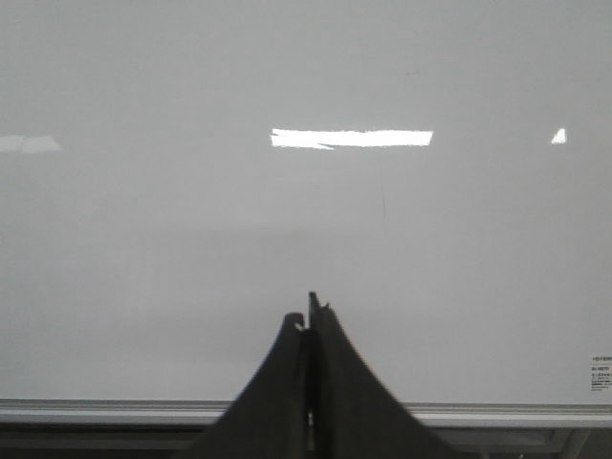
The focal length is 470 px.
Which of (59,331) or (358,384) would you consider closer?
(358,384)

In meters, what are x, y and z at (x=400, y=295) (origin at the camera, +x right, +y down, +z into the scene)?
(0.075, 0.059, 0.362)

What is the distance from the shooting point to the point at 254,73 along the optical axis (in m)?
0.347

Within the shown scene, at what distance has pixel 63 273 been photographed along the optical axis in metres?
0.366

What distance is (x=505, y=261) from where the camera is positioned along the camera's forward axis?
358 mm

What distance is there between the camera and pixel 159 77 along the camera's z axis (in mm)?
349

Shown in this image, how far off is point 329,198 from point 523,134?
14.9 cm

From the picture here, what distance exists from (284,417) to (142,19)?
345mm

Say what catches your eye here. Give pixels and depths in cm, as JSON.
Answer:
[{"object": "bare whiteboard", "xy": [192, 269], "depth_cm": 36.3}, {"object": "small label", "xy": [601, 371], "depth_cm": 36.6}]

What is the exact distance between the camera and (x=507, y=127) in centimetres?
34.7

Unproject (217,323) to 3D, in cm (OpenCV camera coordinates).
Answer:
(-6.7, 8.2, 36.7)

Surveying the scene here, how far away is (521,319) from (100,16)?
0.386 meters

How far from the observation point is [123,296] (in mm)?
367

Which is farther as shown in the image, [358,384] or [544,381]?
[544,381]

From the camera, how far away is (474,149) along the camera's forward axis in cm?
34.9

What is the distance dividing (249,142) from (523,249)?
221 mm

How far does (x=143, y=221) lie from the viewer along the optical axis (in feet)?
1.182

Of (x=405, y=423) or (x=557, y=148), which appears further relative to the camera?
(x=557, y=148)
